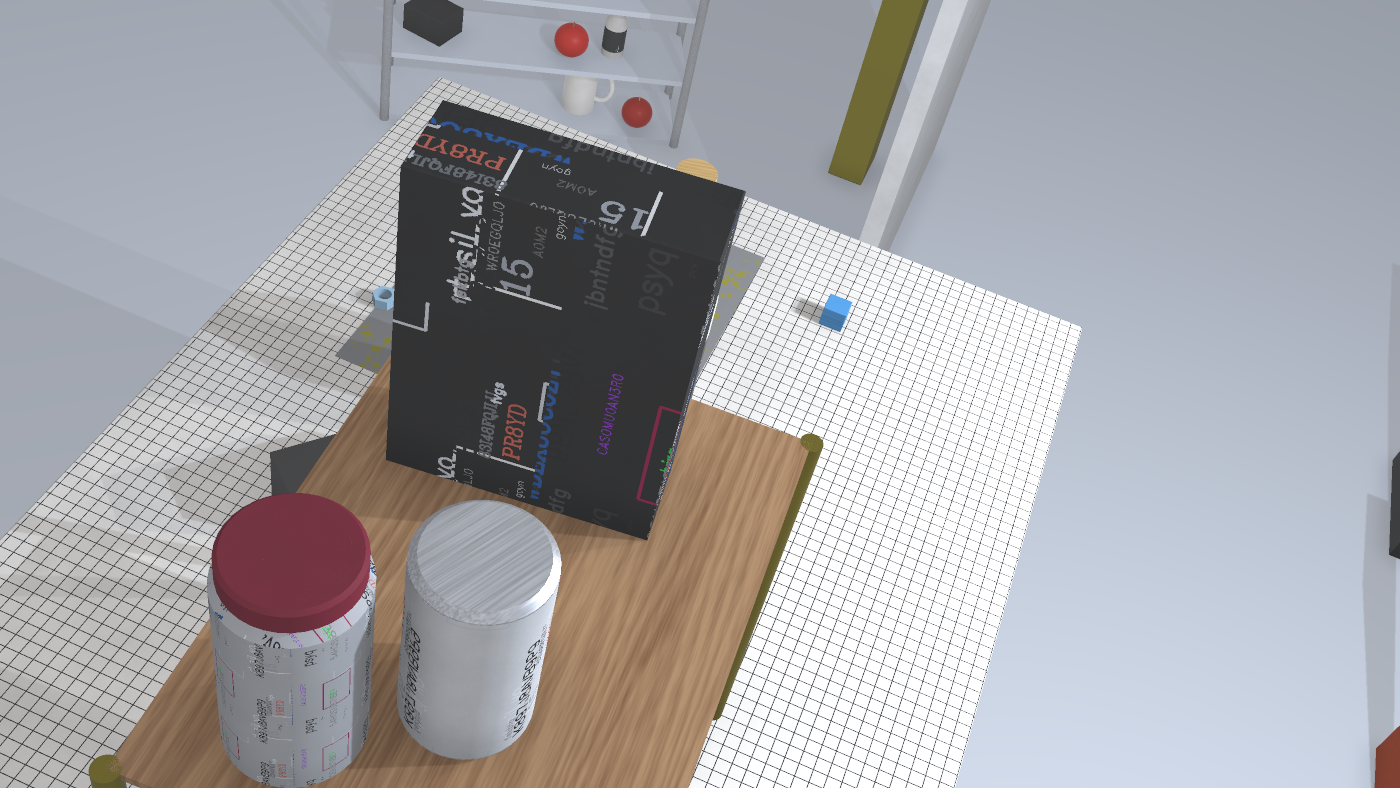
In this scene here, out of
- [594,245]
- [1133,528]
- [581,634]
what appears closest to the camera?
[594,245]

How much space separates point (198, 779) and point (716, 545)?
0.959ft

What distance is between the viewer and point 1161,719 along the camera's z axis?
230.9 cm

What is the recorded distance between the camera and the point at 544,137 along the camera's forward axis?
0.695 m

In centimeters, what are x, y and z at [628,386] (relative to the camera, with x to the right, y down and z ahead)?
(-3.5, -0.4, 72.8)

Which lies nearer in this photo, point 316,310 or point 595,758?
point 595,758

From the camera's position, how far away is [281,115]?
9.504 feet

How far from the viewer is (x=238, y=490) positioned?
116.0cm

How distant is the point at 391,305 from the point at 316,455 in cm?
23.0

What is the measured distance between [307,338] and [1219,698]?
5.498 ft

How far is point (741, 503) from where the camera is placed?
0.839m

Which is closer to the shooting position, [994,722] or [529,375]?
[529,375]

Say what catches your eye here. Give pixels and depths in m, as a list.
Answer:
- jar [292, 637]: 0.587 m
- cube [835, 312]: 1.399 m

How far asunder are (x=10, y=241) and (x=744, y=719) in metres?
1.946

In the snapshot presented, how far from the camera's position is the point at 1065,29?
3.679 metres

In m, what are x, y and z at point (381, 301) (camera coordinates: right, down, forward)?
(-0.283, -0.082, 1.313)

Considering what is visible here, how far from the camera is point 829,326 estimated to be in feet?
4.635

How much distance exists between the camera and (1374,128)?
3.634m
